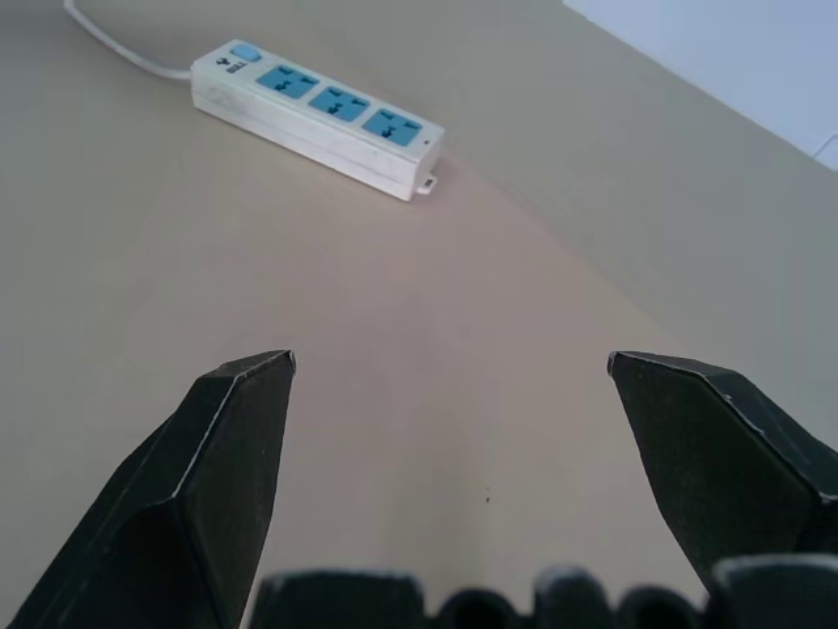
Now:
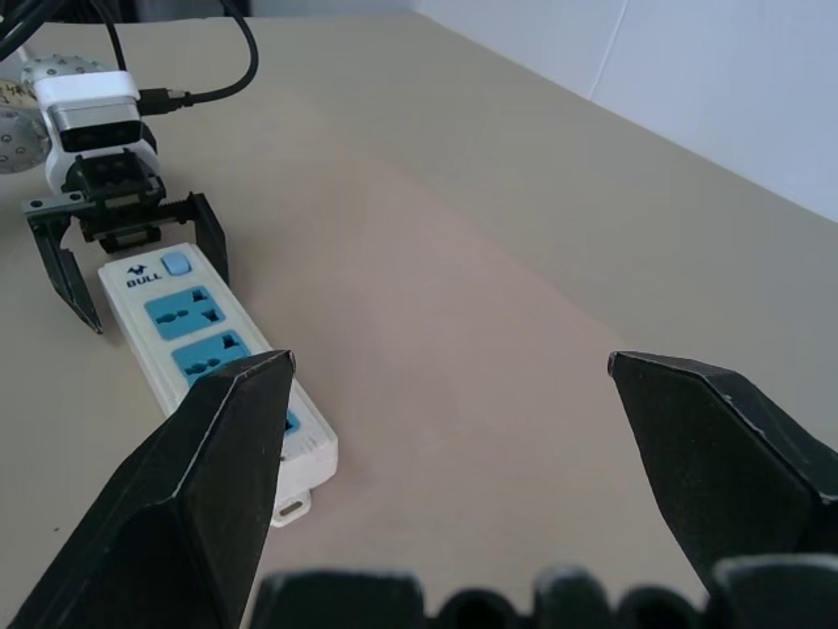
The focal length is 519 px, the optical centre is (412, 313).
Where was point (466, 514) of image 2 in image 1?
[381, 409]
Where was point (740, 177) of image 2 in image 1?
[698, 97]
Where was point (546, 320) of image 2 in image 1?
[483, 226]
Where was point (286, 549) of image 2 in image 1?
hidden
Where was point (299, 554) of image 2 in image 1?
hidden
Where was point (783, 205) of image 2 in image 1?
[736, 128]
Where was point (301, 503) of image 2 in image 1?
hidden
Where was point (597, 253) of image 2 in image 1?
[544, 163]
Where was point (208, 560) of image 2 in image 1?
on the gripper
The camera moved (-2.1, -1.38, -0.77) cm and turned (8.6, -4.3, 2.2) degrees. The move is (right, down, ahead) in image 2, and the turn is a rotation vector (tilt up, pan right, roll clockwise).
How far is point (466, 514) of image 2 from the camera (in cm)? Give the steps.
In image 1: (381, 409)
Lens distortion: small
Without the rotation = (381, 409) rotated by (-8.6, 4.3, -2.2) degrees = (425, 493)
Shift in x = 425 - 466 = -41 px
Pixels from centre = 425 - 412 = 13 px
Depth = (focal length · move right - pixels from centre · move ahead) / shift = (519 · (-2.1) - 13 · (-0.77)) / (-41) = (-1089.9 - (-10.01)) / (-41) = -1079.89 / (-41) = 26.3 cm
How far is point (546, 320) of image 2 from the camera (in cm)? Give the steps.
In image 1: (483, 226)
Lens distortion: small
Without the rotation = (483, 226) rotated by (-8.6, 4.3, -2.2) degrees = (520, 301)
Shift in x = 520 - 546 = -26 px
Pixels from centre = 520 - 412 = 108 px
Depth = (focal length · move right - pixels from centre · move ahead) / shift = (519 · (-2.1) - 108 · (-0.77)) / (-26) = (-1089.9 - (-83.16)) / (-26) = -1006.74 / (-26) = 38.7 cm
